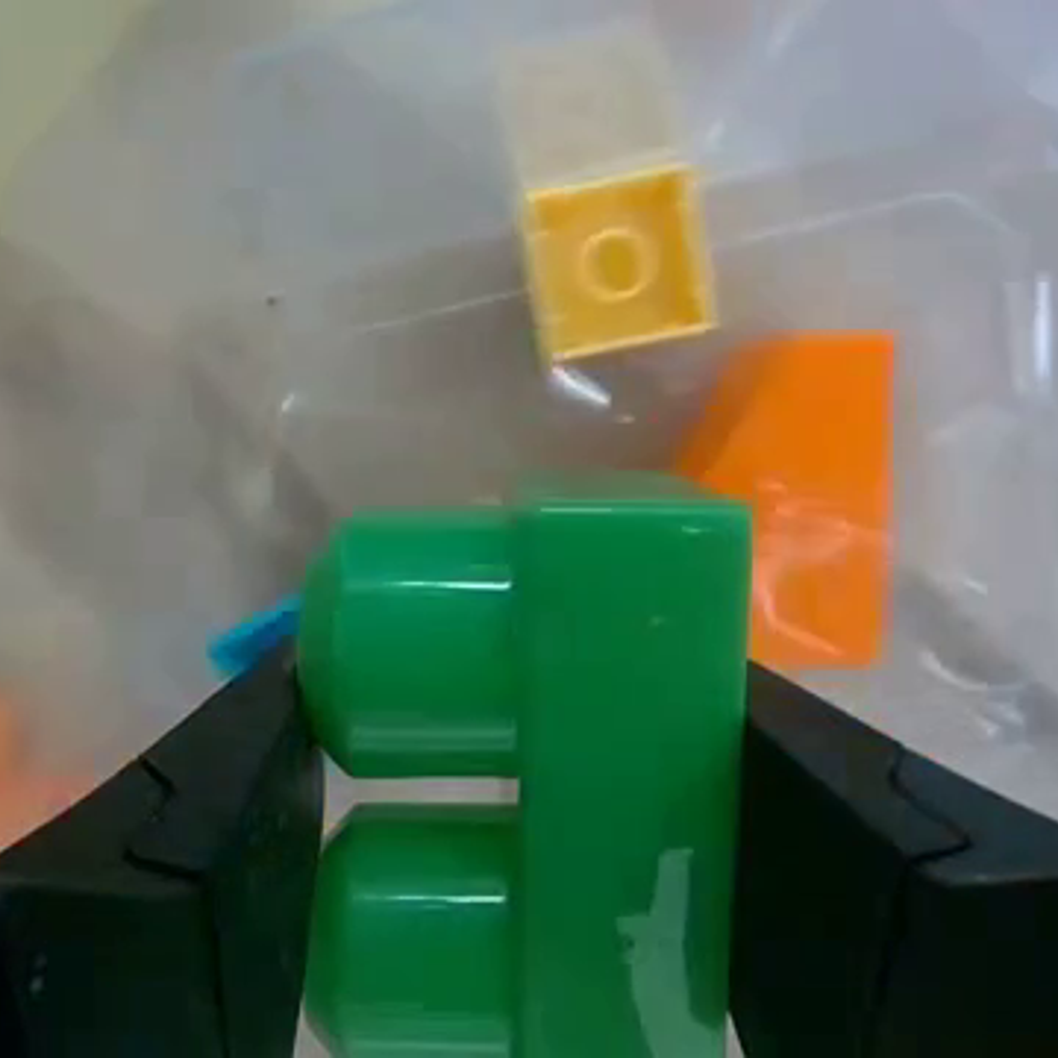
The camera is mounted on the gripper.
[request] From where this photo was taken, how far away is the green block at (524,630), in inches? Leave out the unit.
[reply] 3
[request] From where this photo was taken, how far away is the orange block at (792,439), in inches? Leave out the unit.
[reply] 7
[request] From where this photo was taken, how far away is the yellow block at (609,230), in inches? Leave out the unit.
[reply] 7
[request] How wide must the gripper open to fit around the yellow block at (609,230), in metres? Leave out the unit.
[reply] 0.03
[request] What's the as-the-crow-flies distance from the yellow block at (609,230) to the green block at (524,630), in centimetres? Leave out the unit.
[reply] 12
